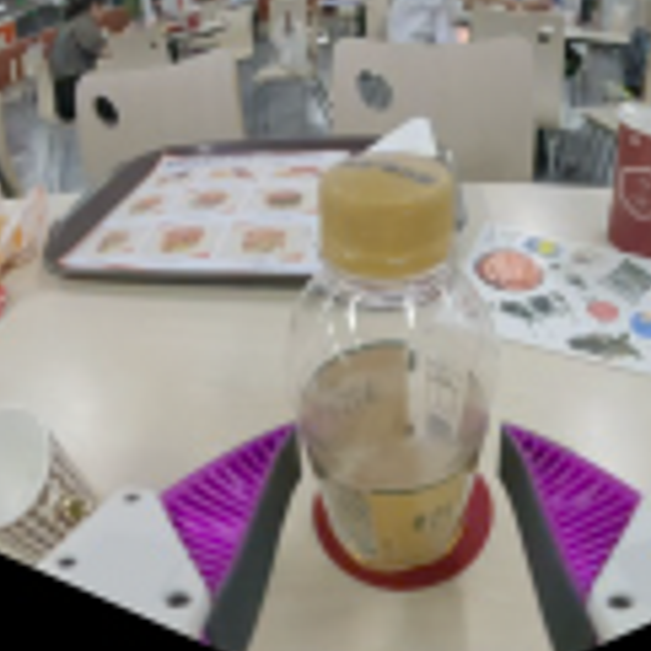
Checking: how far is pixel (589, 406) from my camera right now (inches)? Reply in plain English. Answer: Estimated at 10.0 inches.
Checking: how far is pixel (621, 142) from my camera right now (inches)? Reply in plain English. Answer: Estimated at 12.4 inches.
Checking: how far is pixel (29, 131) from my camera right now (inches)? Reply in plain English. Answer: Estimated at 141.6 inches.
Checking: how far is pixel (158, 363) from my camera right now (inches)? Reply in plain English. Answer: Estimated at 12.9 inches.
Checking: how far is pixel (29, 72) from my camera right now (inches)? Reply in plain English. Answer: Estimated at 174.1 inches.
